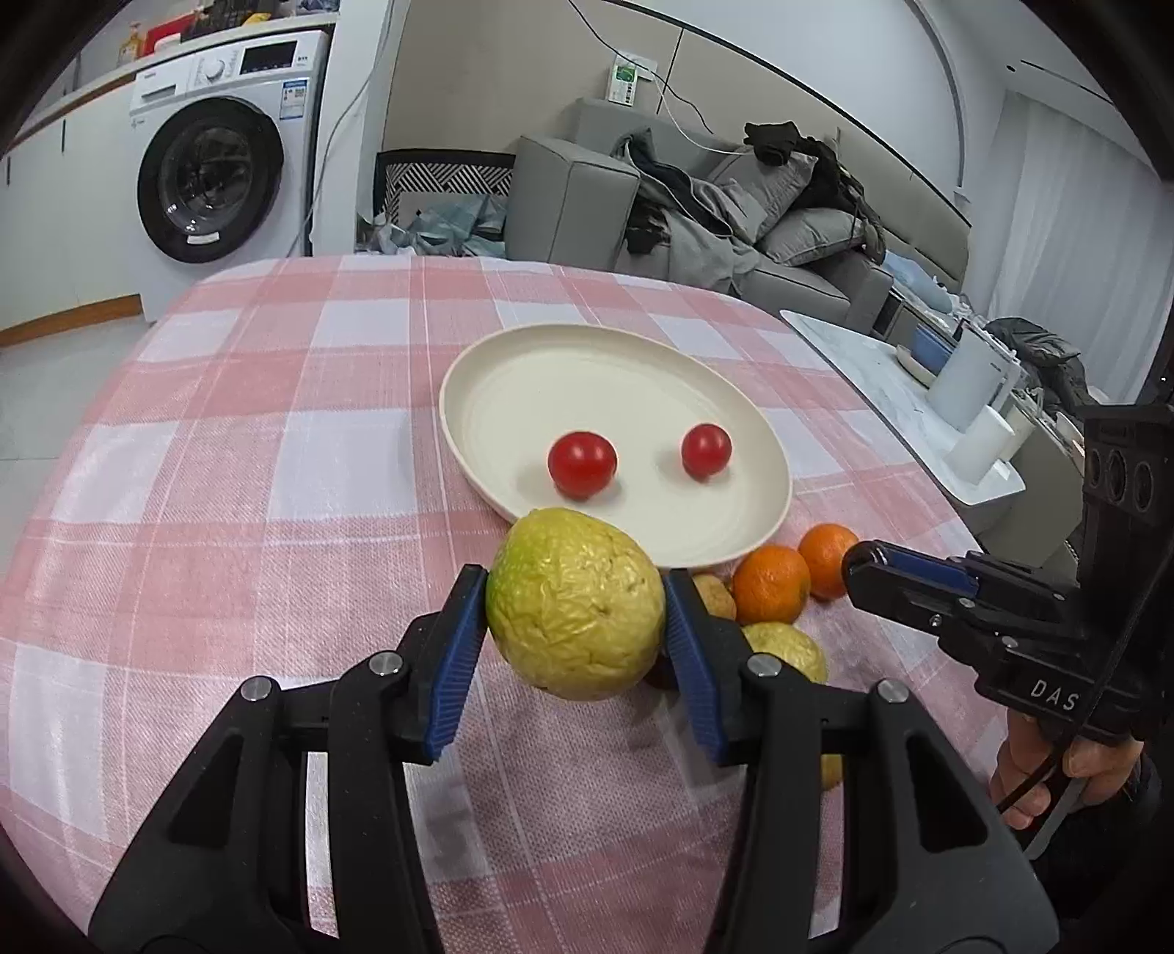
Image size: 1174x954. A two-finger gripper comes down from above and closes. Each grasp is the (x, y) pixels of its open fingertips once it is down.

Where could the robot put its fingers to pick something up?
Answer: [[651, 455], [738, 467]]

